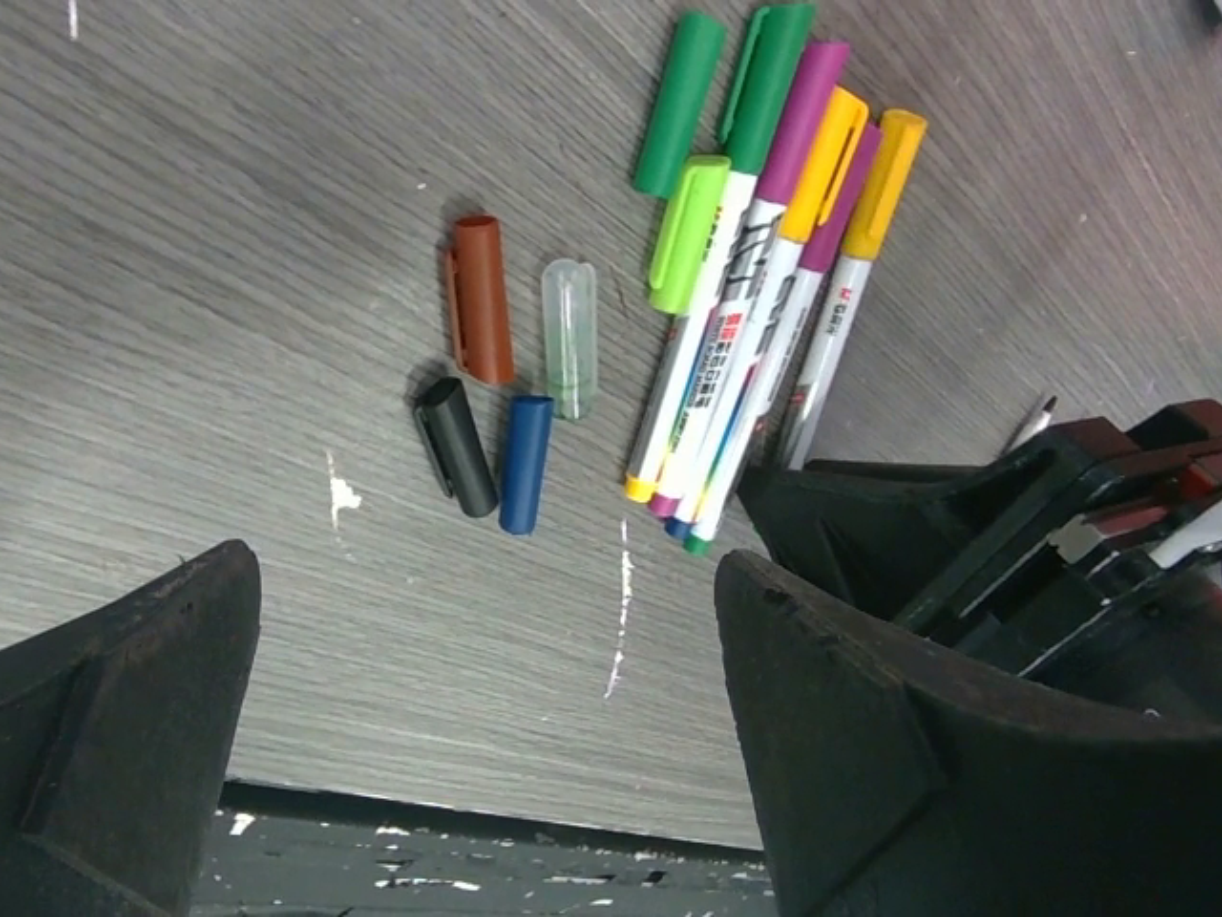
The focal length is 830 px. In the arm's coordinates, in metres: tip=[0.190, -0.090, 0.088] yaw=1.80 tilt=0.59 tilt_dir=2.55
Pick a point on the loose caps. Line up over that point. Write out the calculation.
Loose caps: at (484, 306)
Spot straight below the gripper: (355, 405)
Offset right in the picture: about 0.031 m
Offset up in the picture: about 0.026 m
Picture right, in the arm's axes = (cos(yaw), sin(yaw)) = (cos(1.80), sin(1.80)) = (-0.227, 0.974)
Picture up, in the arm's axes = (-sin(yaw), cos(yaw)) = (-0.974, -0.227)
Move = offset right * picture right + offset up * picture up = 0.031 * (-0.227, 0.974) + 0.026 * (-0.974, -0.227) = (-0.032, 0.024) m
New position = tip + move = (0.190, -0.090) + (-0.032, 0.024) = (0.158, -0.066) m
Length of the move = sqrt((-0.032)^2 + 0.024^2) = 0.040 m
Lined up to begin with (within 0.02 m)? 0.040 >= 0.02, so no
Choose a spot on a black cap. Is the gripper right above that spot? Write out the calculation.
Black cap: at (455, 446)
Spot straight below the gripper: (355, 405)
Offset right in the picture: about 0.023 m
Offset up in the picture: about -0.012 m
Picture right, in the arm's axes = (cos(yaw), sin(yaw)) = (cos(1.80), sin(1.80)) = (-0.227, 0.974)
Picture up, in the arm's axes = (-sin(yaw), cos(yaw)) = (-0.974, -0.227)
Move = offset right * picture right + offset up * picture up = 0.023 * (-0.227, 0.974) + (-0.012) * (-0.974, -0.227) = (0.006, 0.025) m
New position = tip + move = (0.190, -0.090) + (0.006, 0.025) = (0.196, -0.065) m
Length of the move = sqrt(0.006^2 + 0.025^2) = 0.026 m
Lined up (within 0.02 m)? 0.026 >= 0.02, so no
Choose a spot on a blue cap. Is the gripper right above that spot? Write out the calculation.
Blue cap: at (524, 463)
Spot straight below the gripper: (355, 405)
Offset right in the picture: about 0.043 m
Offset up in the picture: about -0.020 m
Picture right, in the arm's axes = (cos(yaw), sin(yaw)) = (cos(1.80), sin(1.80)) = (-0.227, 0.974)
Picture up, in the arm's axes = (-sin(yaw), cos(yaw)) = (-0.974, -0.227)
Move = offset right * picture right + offset up * picture up = 0.043 * (-0.227, 0.974) + (-0.020) * (-0.974, -0.227) = (0.010, 0.046) m
New position = tip + move = (0.190, -0.090) + (0.010, 0.046) = (0.200, -0.044) m
Length of the move = sqrt(0.010^2 + 0.046^2) = 0.047 m
Lined up (within 0.02 m)? 0.047 >= 0.02, so no
